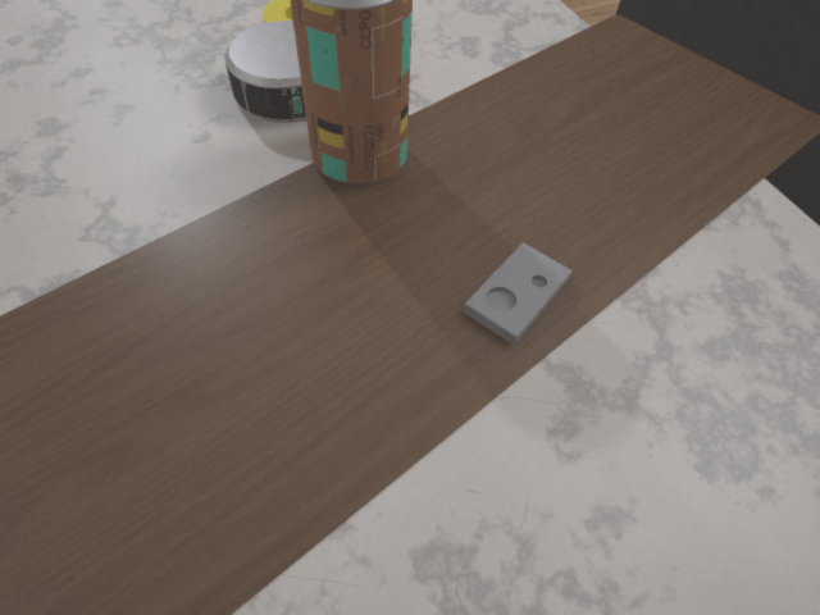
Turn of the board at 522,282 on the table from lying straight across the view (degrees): 51
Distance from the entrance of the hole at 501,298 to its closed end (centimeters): 0.4
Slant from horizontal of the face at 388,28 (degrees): 90
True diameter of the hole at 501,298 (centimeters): 1.7
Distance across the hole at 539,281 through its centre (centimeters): 0.9
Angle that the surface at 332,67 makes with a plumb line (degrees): 0
